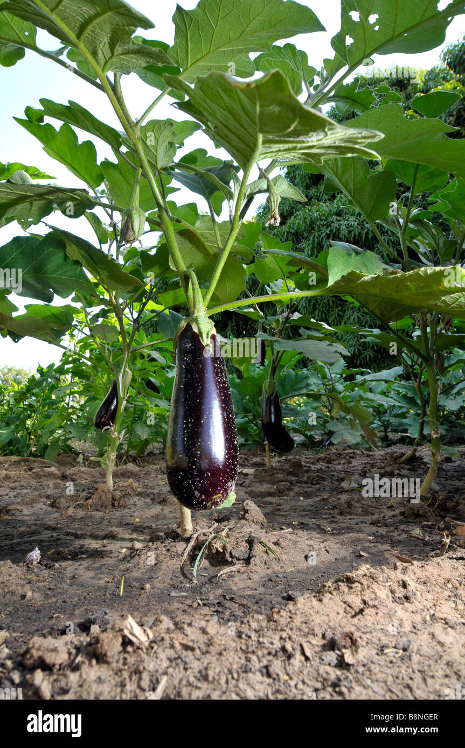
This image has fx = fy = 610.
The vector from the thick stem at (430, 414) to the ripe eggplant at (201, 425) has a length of 52.6 centimetres.
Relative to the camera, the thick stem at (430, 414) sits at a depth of 102.6 centimetres.
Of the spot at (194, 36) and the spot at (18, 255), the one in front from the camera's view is the spot at (194, 36).
